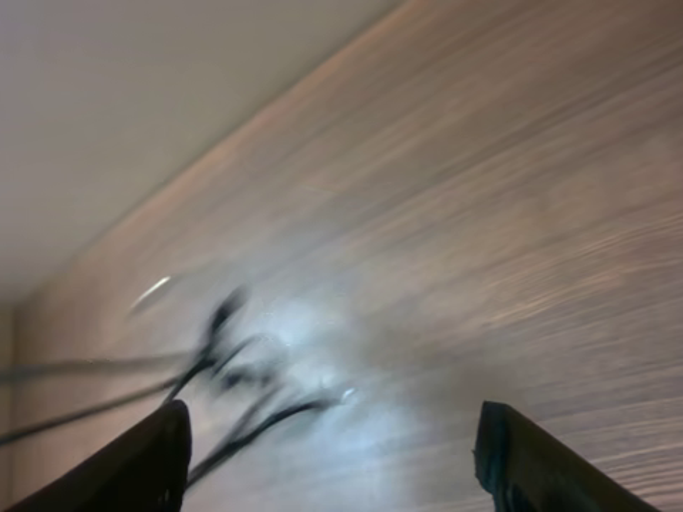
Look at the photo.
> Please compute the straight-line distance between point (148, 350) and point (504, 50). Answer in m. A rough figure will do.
Roughly 0.61 meters.
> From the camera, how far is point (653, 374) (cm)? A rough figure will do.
Maybe 34 centimeters.
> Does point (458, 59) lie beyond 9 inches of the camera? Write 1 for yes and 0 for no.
1
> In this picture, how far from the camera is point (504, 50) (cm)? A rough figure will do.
45 centimeters or so.
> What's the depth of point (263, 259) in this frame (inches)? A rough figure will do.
About 23 inches from the camera.
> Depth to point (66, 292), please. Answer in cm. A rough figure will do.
It's 85 centimeters away.
